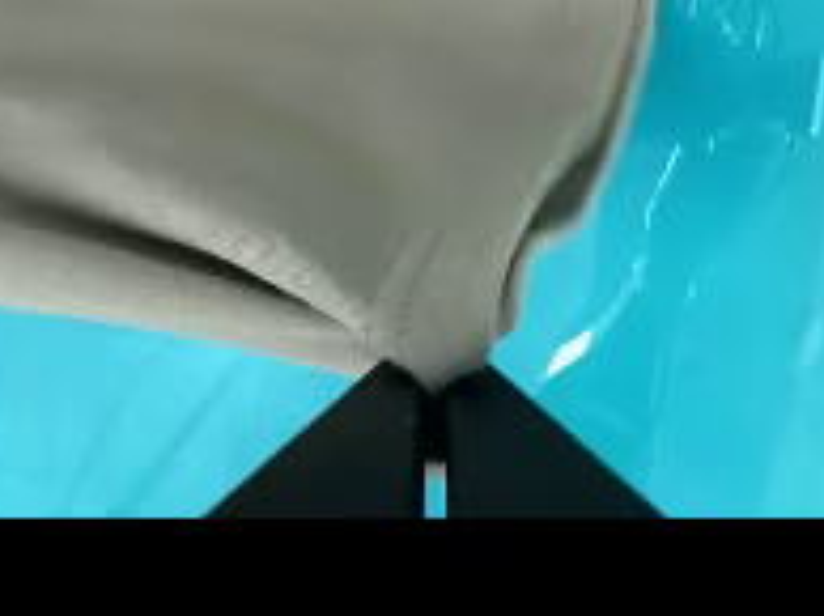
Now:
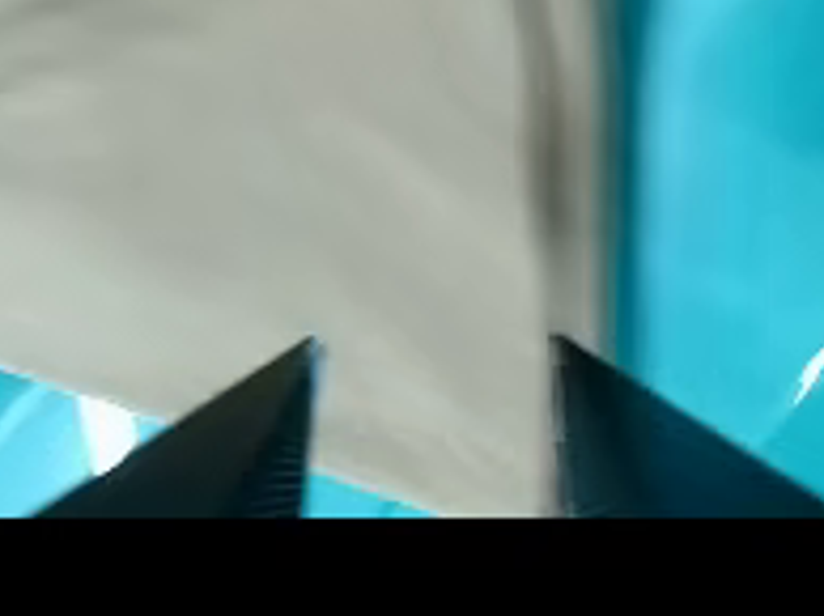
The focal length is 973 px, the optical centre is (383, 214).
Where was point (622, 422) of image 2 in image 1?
on the gripper
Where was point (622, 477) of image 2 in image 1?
on the gripper
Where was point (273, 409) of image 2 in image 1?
on the gripper
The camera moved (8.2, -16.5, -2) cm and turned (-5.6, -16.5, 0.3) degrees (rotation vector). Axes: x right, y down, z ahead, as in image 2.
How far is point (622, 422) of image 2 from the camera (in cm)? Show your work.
Same point in image 1: it moves with the camera, so can't triangulate
Depth ≈ 12.8 cm
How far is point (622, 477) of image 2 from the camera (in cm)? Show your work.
Same point in image 1: it moves with the camera, so can't triangulate
Depth ≈ 12.3 cm
